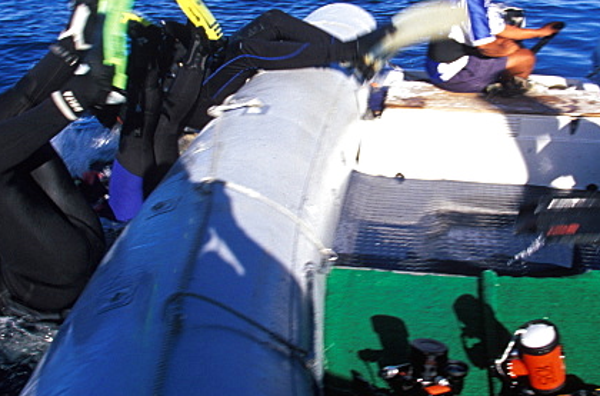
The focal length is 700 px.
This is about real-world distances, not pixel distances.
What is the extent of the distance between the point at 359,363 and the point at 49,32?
10.8m

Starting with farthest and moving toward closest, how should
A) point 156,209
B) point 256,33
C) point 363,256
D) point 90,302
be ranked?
point 256,33, point 363,256, point 156,209, point 90,302

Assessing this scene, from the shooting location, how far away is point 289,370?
8.17 ft

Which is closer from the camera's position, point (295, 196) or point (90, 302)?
point (90, 302)

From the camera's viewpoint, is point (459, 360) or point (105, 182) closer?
point (459, 360)

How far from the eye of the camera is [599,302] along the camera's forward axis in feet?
9.46

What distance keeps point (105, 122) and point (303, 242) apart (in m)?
1.66

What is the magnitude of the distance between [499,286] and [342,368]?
0.77 m

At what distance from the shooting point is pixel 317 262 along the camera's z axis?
3.37 meters

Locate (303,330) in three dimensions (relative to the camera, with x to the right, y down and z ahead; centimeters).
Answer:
(3, 52, 284)

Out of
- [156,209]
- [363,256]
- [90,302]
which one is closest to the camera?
[90,302]

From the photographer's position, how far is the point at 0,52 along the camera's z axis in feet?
36.1

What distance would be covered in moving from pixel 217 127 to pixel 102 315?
1.71 meters

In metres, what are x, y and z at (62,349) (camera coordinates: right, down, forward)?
(-0.80, 0.51, 2.55)

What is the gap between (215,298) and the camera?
261 centimetres

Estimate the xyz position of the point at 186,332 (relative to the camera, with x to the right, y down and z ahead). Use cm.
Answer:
(-36, 44, 239)

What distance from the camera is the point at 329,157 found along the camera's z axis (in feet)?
13.7

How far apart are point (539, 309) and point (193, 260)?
1443 millimetres

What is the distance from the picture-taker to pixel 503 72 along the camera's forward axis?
210 inches

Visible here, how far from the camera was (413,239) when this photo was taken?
13.7 ft

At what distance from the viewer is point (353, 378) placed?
2857 millimetres

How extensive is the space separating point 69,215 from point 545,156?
3.02 metres

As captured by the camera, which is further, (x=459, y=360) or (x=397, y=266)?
(x=397, y=266)
